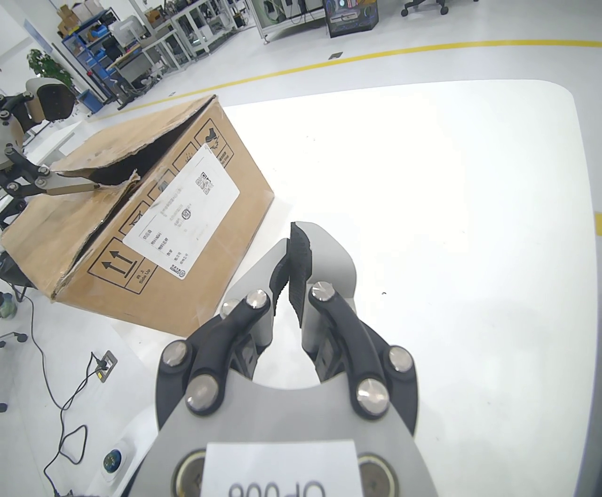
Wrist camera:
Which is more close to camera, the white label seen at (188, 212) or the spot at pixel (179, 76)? the white label seen at (188, 212)
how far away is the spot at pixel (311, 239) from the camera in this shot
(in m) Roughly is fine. about 0.11m
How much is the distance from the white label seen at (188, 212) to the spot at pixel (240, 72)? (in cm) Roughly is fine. about 317cm
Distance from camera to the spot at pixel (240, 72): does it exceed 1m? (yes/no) yes
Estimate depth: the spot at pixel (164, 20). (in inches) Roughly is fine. about 148in
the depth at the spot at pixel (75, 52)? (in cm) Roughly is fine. about 392cm
